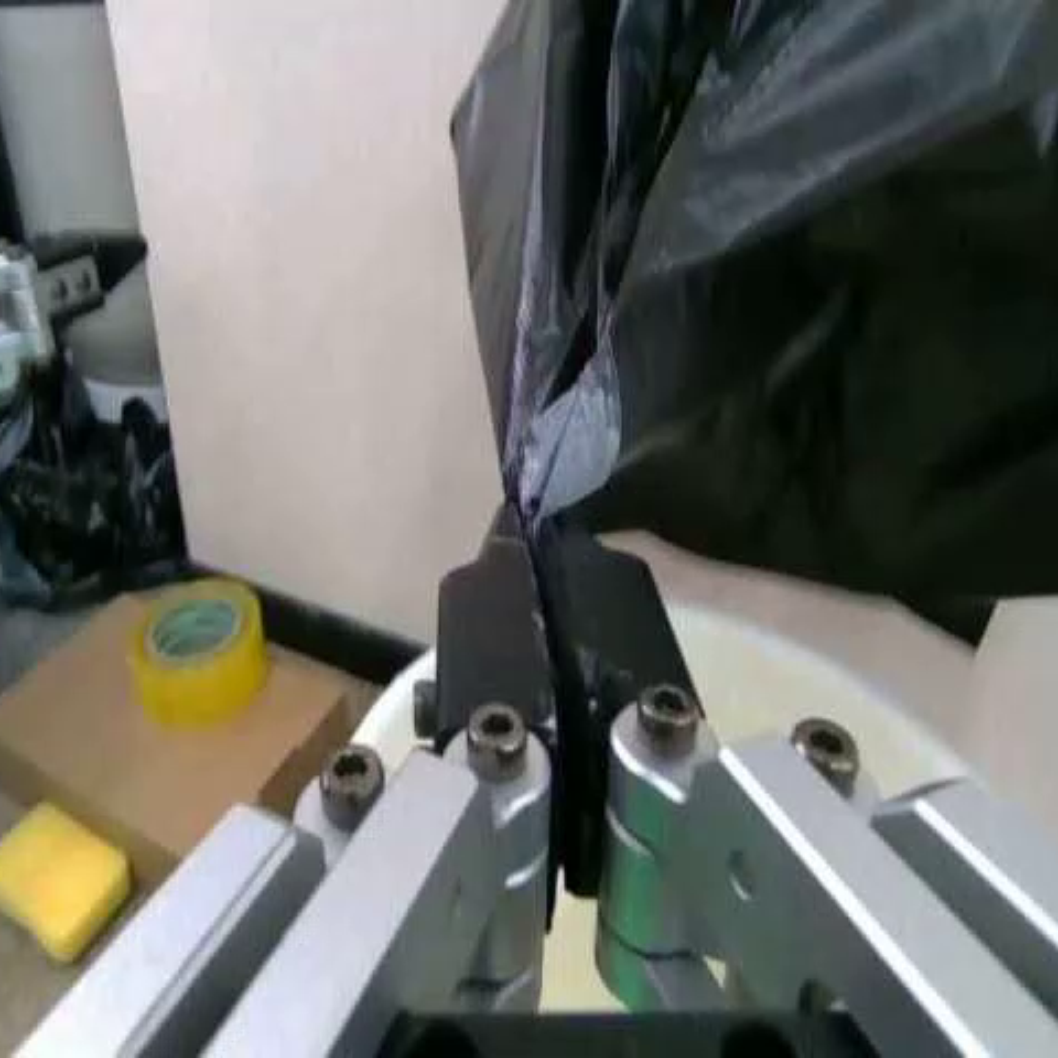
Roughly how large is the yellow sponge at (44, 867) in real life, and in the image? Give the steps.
True size ≈ 11.1 cm
Edge pixels: (6, 835), (107, 921)
Size in pixels = √((107 - 6)² + (921 - 835)²) = 133 px
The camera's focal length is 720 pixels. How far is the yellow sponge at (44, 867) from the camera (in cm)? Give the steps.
Distance = focal length × true size / size in pixels = 720 × 11.1 / 133 = 60.1 cm
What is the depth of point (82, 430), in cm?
111.7
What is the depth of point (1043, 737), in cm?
48.7
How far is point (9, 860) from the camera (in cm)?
57.4
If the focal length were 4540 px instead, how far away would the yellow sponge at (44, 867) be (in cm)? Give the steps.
Distance = focal length × true size / size in pixels = 4540 × 11.1 / 133 = 378.9 cm
